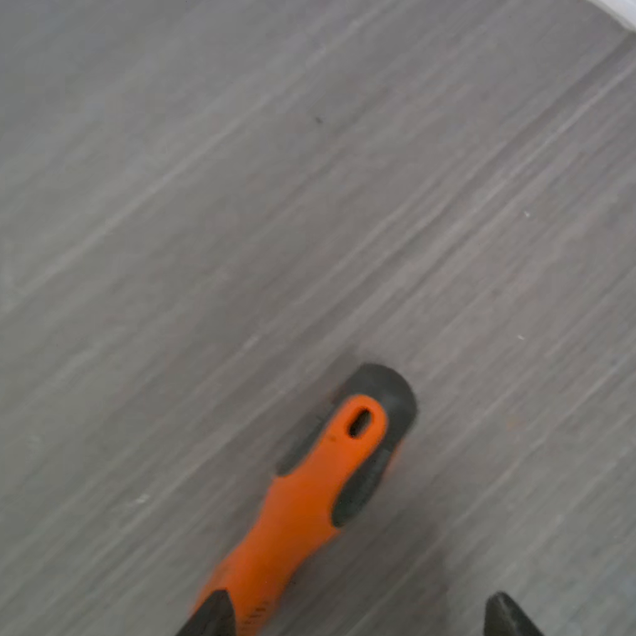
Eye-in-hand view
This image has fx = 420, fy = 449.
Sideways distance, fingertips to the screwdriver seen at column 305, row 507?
left 1.5cm
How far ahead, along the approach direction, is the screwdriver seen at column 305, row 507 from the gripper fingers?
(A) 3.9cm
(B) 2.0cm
B
